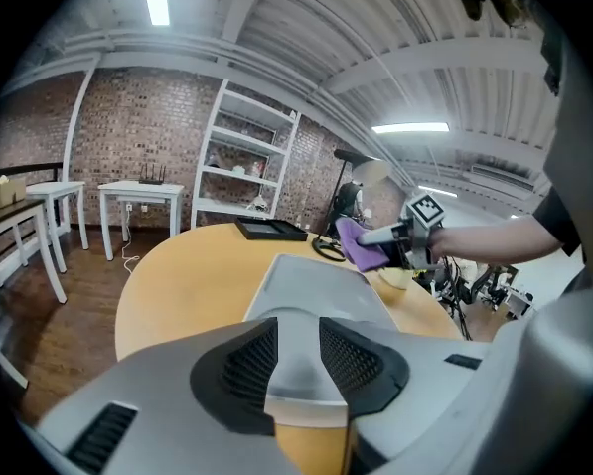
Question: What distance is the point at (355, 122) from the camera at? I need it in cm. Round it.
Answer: 225 cm.

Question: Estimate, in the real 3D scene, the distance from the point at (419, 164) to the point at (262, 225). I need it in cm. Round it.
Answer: 474 cm.

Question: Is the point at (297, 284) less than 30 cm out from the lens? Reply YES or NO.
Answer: YES.

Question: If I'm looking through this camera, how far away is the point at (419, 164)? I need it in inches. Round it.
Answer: 126 in.

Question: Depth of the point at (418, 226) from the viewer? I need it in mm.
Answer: 229 mm.

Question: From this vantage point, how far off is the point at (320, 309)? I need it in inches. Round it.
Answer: 7 in.

